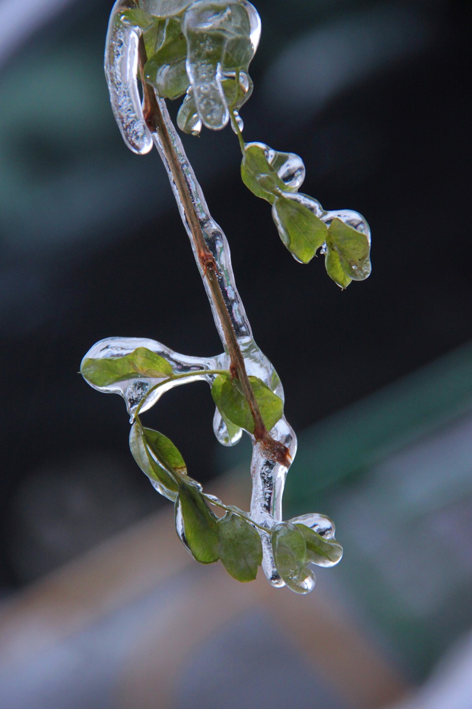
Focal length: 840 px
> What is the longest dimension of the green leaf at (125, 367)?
About 2.0 cm
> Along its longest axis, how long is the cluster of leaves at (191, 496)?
About 6.2 cm
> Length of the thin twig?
About 9.5 cm
